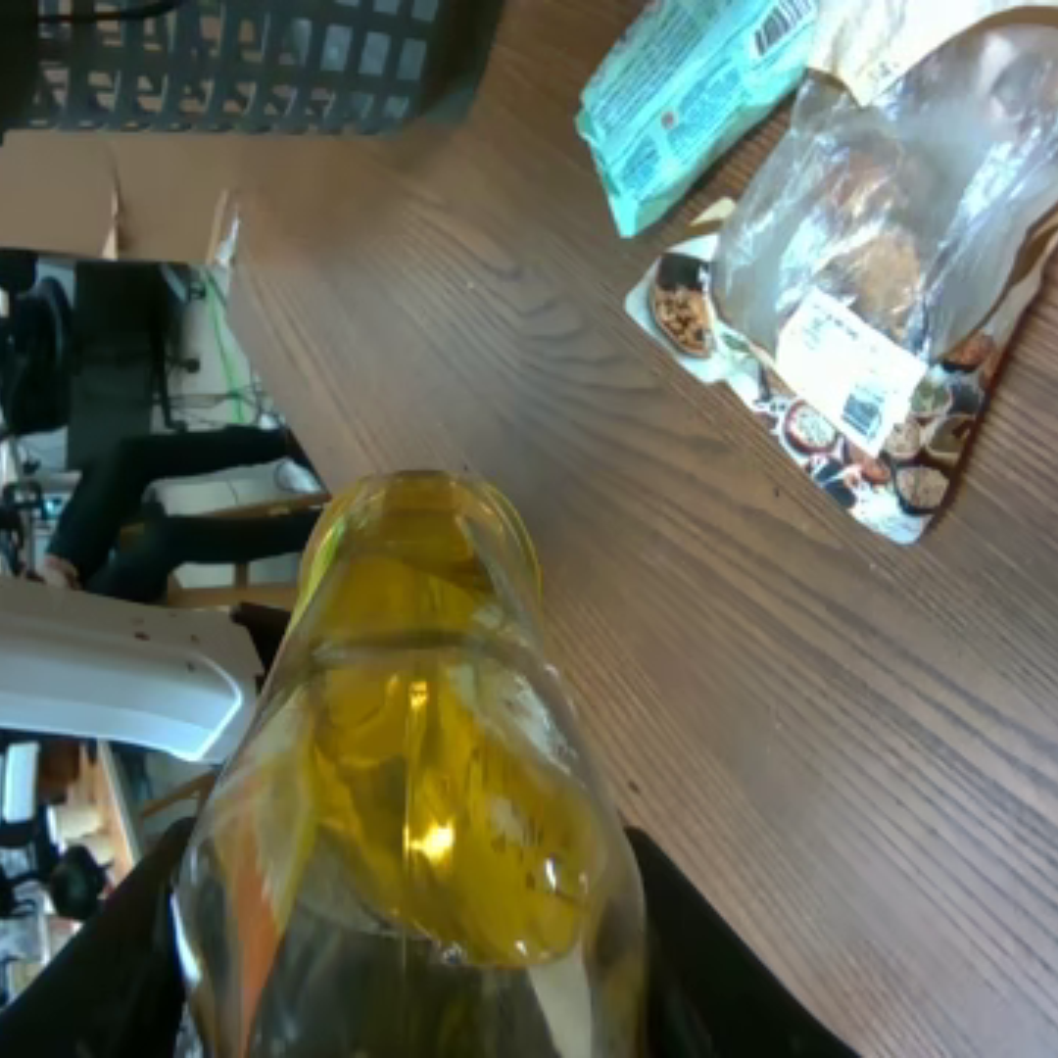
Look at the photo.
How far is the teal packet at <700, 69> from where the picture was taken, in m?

Close to 0.374 meters.

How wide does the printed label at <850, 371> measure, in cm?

Close to 3.4 centimeters.

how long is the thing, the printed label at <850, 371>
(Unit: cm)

Probably 5.2 centimeters.

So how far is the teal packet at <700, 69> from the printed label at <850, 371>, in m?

I get 0.148 meters.

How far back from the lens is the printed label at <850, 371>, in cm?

Its depth is about 31.0 centimeters.

